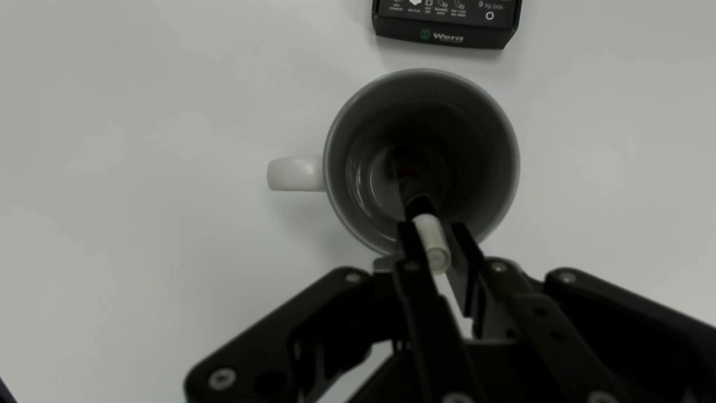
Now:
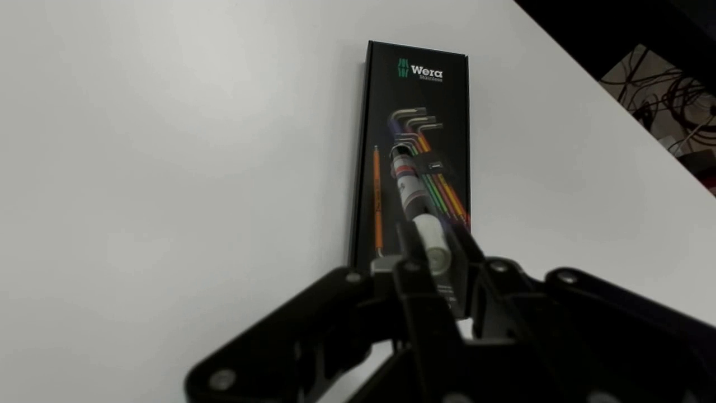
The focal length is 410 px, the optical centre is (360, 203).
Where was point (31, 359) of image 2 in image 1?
[89, 70]
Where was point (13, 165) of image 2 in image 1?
out of view
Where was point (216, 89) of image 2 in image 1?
out of view
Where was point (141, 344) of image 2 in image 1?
[178, 61]
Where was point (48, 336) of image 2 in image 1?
[100, 51]
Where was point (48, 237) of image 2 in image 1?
out of view
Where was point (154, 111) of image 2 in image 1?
out of view
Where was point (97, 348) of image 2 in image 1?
[141, 64]
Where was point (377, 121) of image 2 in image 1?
out of view
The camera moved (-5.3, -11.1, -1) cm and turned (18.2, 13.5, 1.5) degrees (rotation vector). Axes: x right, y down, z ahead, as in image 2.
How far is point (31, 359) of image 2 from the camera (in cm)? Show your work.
Same point in image 1: (89, 70)
Lens distortion: small
With the camera's turn undone = (89, 70) rotated by (-18.2, -13.5, -1.5) degrees = (-60, 201)
Parallax in y = 201 − 359 = -158 px
Pixels from centre = 201 − 203 = -2 px
Depth = (focal length × move down − pixels from centre × move ahead) ÷ parallax = (410 × (-11.1) − (-2) × (-1)) ÷ (-158) = (-4551 − 2) ÷ (-158) = -4553 ÷ (-158) = 28.8 cm
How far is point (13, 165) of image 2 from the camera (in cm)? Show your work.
Same point in image 1: out of view, so can't triangulate
Estimated depth ≈ 32.9 cm
